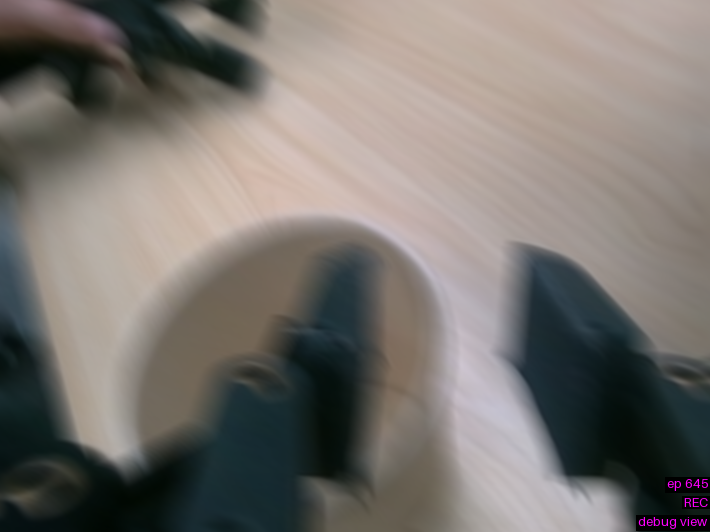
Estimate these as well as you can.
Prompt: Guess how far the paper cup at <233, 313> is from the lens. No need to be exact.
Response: 15 centimetres

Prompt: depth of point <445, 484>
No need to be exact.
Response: 17 centimetres

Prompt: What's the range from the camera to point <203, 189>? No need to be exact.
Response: 31 centimetres

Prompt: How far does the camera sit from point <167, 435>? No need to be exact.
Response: 13 centimetres

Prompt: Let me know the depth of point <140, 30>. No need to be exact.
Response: 31 centimetres

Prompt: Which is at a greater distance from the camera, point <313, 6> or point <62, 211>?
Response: Point <313, 6>

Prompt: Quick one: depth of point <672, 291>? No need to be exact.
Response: 19 centimetres

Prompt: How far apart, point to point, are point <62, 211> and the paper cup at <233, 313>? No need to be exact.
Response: 24 centimetres

